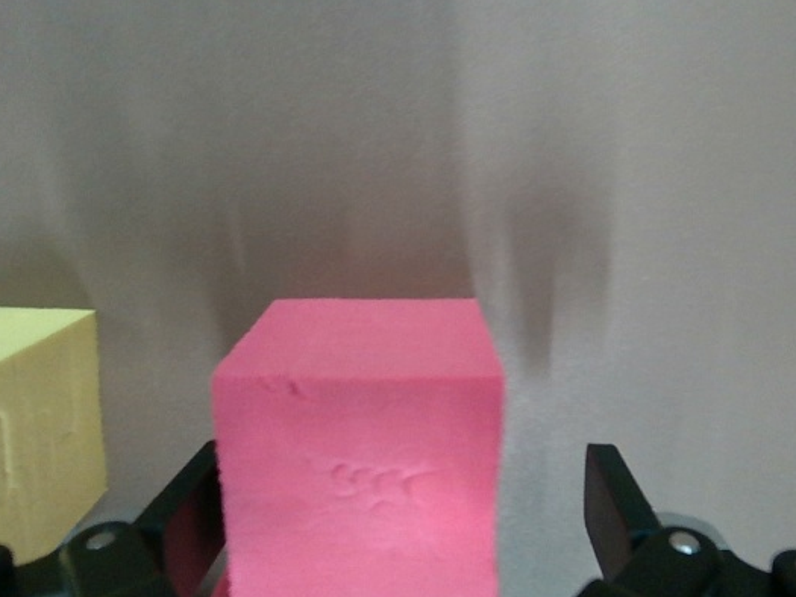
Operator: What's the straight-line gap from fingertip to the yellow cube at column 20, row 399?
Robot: Around 4.0in.
